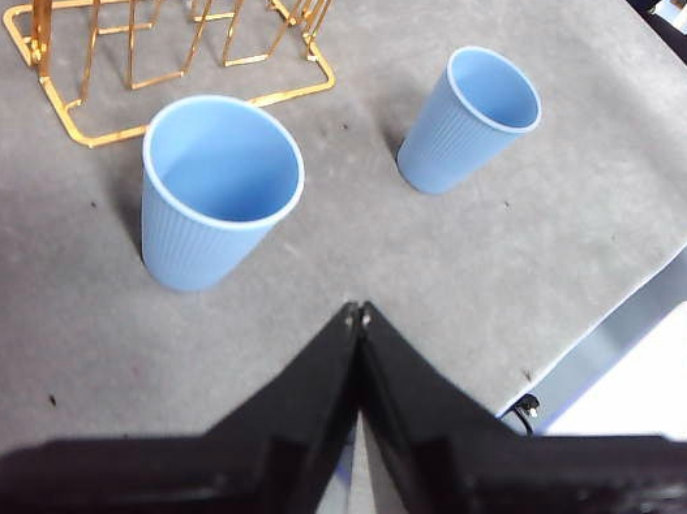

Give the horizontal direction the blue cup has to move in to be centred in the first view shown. right
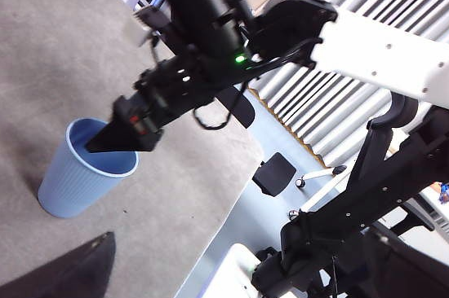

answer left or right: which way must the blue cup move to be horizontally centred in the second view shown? right
